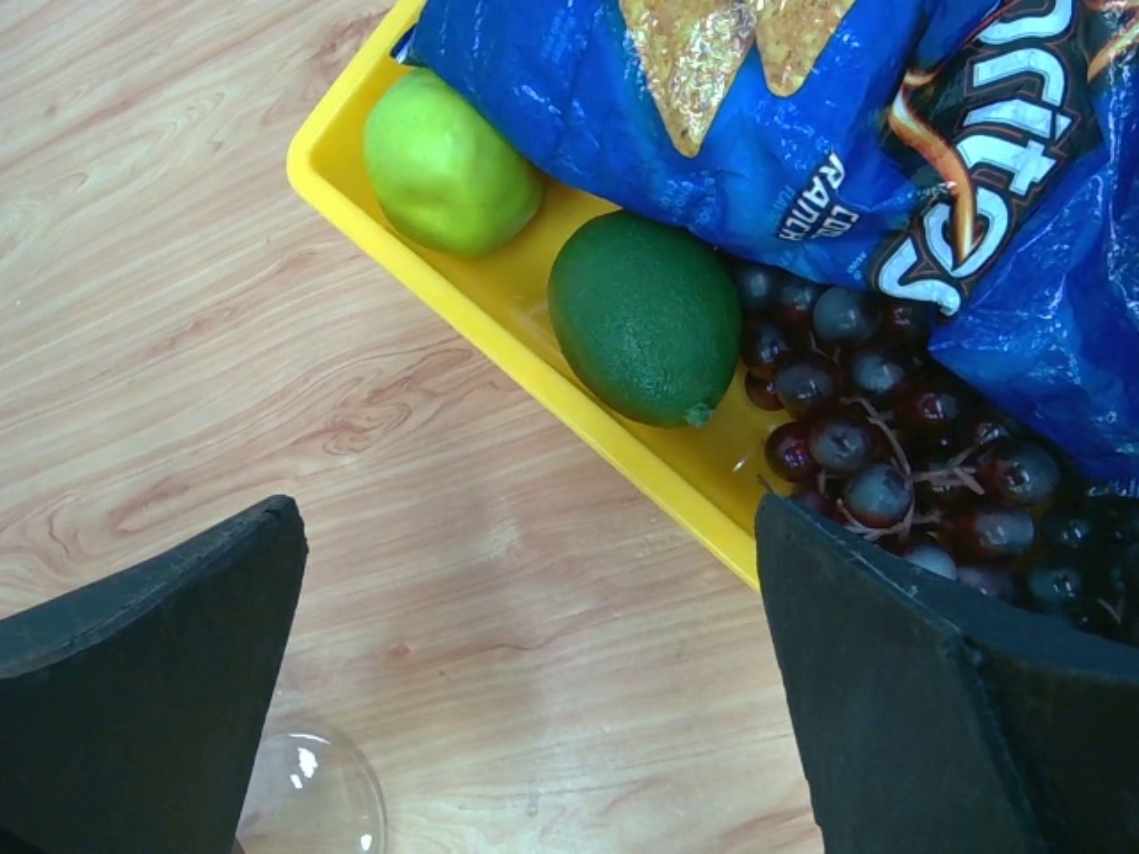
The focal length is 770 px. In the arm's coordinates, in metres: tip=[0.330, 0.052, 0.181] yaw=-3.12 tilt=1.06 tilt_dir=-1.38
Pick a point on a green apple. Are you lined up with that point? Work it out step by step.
Green apple: at (456, 185)
Spot straight below the gripper: (643, 531)
Offset right in the picture ≈ -0.054 m
Offset up in the picture ≈ 0.124 m
Picture right, in the arm's axes = (cos(yaw), sin(yaw)) = (cos(-3.12), sin(-3.12)) = (-1.000, -0.022)
Picture up, in the arm's axes = (-sin(yaw), cos(yaw)) = (0.022, -1.000)
Move = offset right × picture right + offset up × picture up = -0.054 × (-1.000, -0.022) + 0.124 × (0.022, -1.000) = (0.057, -0.123) m
Goal = tip + move = (0.330, 0.052) + (0.057, -0.123) = (0.387, -0.071) m
Distance to move = √(0.057² + (-0.123)²) = 0.136 m
Lined up (within 0.02 m)? 0.136 ≥ 0.02, so no
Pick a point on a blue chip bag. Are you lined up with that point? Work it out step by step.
Blue chip bag: at (1001, 159)
Spot straight below the gripper: (643, 531)
Offset right in the picture ≈ 0.110 m
Offset up in the picture ≈ 0.089 m
Picture right, in the arm's axes = (cos(yaw), sin(yaw)) = (cos(-3.12), sin(-3.12)) = (-1.000, -0.022)
Picture up, in the arm's axes = (-sin(yaw), cos(yaw)) = (0.022, -1.000)
Move = offset right × picture right + offset up × picture up = 0.110 × (-1.000, -0.022) + 0.089 × (0.022, -1.000) = (-0.108, -0.091) m
Goal = tip + move = (0.330, 0.052) + (-0.108, -0.091) = (0.222, -0.039) m
Distance to move = √((-0.108)² + (-0.091)²) = 0.141 m
Lined up (within 0.02 m)? 0.141 ≥ 0.02, so no
